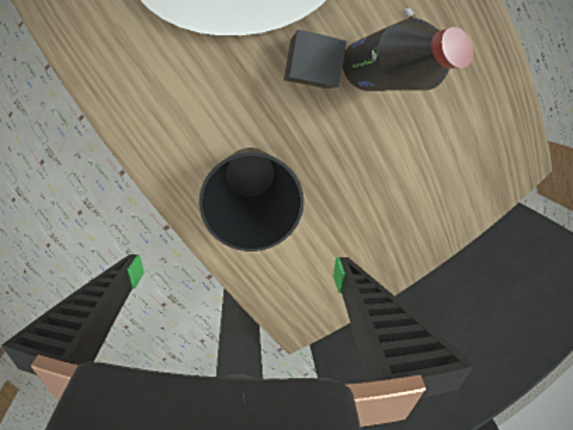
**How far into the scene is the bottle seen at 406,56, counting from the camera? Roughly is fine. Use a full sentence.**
The bottle seen at 406,56 lies at roughly 20 cm from the camera.

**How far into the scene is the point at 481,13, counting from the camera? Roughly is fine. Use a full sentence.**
The point at 481,13 lies at roughly 31 cm from the camera.

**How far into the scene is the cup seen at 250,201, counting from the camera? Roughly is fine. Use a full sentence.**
The cup seen at 250,201 lies at roughly 35 cm from the camera.

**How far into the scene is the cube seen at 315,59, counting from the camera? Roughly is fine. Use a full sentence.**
The cube seen at 315,59 lies at roughly 27 cm from the camera.

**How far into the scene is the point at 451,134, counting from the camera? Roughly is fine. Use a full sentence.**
The point at 451,134 lies at roughly 37 cm from the camera.

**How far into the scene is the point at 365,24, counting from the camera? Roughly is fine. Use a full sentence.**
The point at 365,24 lies at roughly 31 cm from the camera.

